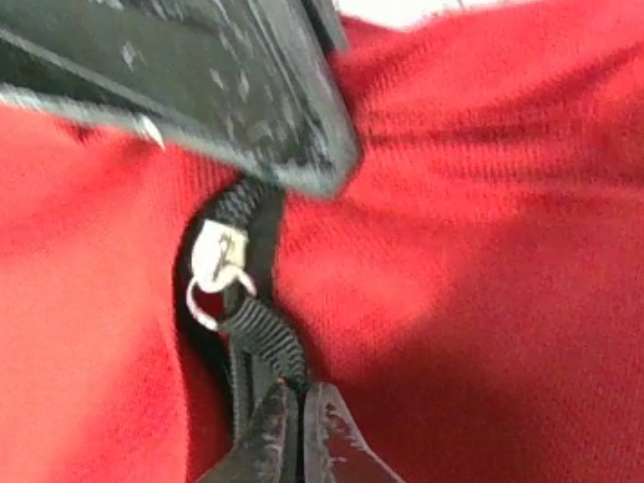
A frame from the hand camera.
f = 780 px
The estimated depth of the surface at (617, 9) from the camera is 13 centimeters.
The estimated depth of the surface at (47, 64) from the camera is 13 centimeters.
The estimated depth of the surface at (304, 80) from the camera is 12 centimeters.
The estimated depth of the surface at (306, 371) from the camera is 15 centimeters.
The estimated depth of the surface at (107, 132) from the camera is 16 centimeters.
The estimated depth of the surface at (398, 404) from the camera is 15 centimeters.
